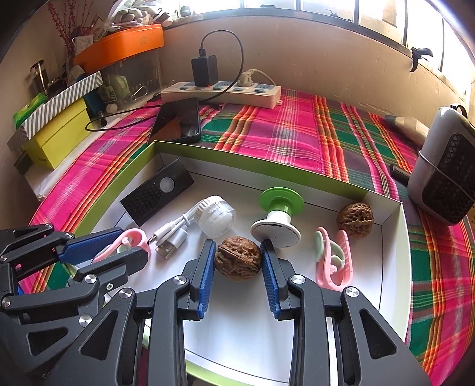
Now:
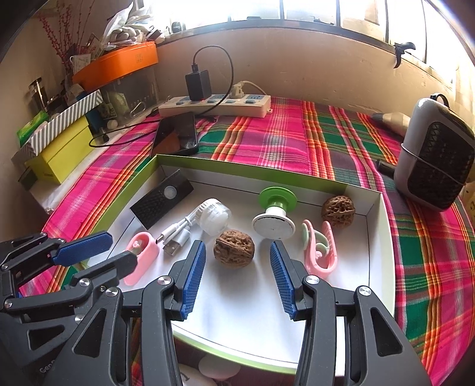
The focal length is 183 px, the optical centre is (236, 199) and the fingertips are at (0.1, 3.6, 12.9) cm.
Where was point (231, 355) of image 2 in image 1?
[224, 377]
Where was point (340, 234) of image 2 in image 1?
[355, 245]
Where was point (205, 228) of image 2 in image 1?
[205, 228]
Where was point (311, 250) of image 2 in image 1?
[326, 264]
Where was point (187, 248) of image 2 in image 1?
[183, 251]
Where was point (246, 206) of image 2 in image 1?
[253, 206]
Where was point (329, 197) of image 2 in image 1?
[348, 202]
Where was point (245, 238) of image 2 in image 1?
[253, 248]
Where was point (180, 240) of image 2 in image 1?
[175, 241]
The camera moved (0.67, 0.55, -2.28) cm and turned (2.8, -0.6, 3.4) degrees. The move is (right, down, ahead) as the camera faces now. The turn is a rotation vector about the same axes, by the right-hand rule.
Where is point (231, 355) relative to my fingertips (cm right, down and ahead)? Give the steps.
Match in image 1: (224, 377)
Lens distortion: too large to triangulate
Estimated depth ≈ 7.3 cm
Right of the camera ≈ -0.3 cm
Down from the camera ≈ 8.6 cm
Offset = (right, down, depth) - fingertips = (-0.3, 8.6, 7.3) - (0.1, 3.6, 12.9) = (-0.4, 5.0, -5.6) cm
Between the fingers? no
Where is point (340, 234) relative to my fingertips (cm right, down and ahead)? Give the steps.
Match in image 1: (355, 245)
Lens distortion: too large to triangulate
Estimated depth ≈ 14.5 cm
Right of the camera ≈ 9.5 cm
Down from the camera ≈ 3.2 cm
Offset = (right, down, depth) - fingertips = (9.5, 3.2, 14.5) - (0.1, 3.6, 12.9) = (9.4, -0.4, 1.6) cm
Between the fingers? no
